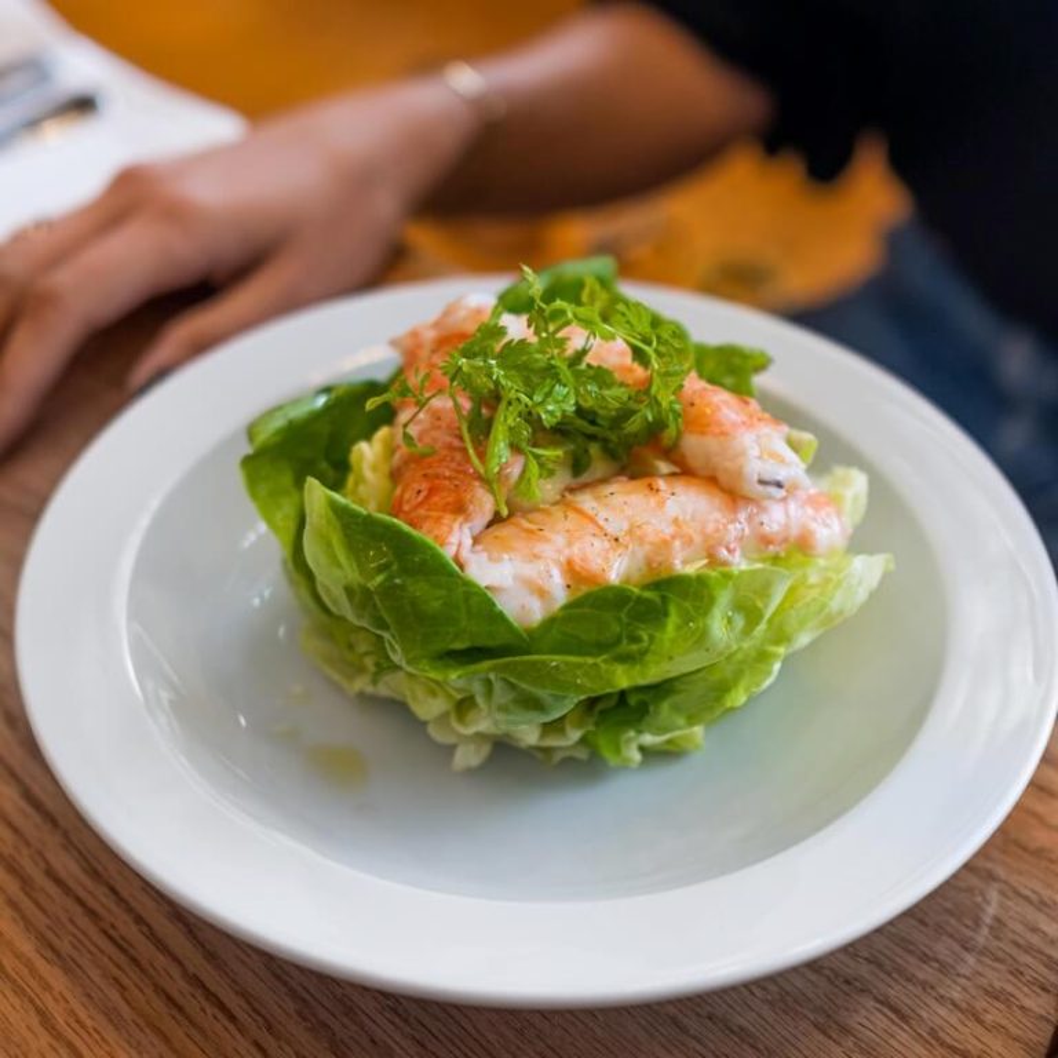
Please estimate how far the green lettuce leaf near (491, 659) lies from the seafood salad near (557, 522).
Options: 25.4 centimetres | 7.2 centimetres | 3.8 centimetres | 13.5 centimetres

3.8 centimetres

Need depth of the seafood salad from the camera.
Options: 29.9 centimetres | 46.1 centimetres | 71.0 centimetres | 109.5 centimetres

46.1 centimetres

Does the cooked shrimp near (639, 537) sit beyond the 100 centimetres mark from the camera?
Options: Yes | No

No

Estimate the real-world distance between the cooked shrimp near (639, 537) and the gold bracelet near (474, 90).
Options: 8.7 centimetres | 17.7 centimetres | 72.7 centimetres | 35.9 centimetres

35.9 centimetres

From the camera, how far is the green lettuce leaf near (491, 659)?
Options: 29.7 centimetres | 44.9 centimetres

44.9 centimetres

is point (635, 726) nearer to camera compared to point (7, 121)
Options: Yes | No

Yes

